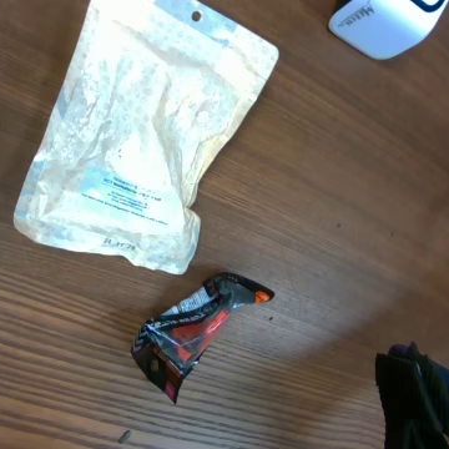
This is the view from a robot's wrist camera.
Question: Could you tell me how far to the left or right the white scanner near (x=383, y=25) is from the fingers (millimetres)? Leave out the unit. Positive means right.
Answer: +195

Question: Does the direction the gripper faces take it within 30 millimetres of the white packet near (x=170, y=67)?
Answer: nope

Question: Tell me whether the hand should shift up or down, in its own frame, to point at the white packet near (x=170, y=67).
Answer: up

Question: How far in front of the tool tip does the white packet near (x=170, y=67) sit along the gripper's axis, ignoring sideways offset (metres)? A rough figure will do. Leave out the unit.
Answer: 0.28

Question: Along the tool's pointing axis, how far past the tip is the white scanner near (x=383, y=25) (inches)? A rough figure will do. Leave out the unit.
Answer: 14

